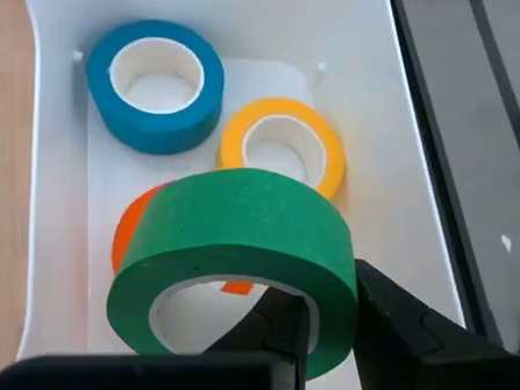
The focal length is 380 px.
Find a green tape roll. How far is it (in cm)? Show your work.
Location: (236, 221)
Opposite edges: (127, 251), (355, 284)
Size in pixels = √((355 − 127)² + (284 − 251)²) = 230 px
Real size ≈ 5.1 cm
Depth = focal length × real size / size in pixels = 380 × 5.1 / 230 = 8.4 cm
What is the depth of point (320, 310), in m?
0.084
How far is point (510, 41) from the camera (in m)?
1.688
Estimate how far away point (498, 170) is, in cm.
144.2
